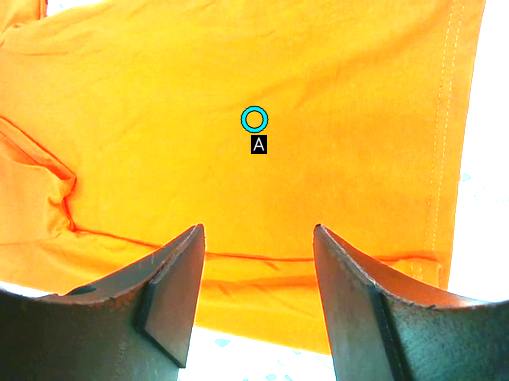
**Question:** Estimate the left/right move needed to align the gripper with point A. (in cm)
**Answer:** left by 0.4

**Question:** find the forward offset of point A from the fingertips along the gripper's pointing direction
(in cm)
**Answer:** 12.8

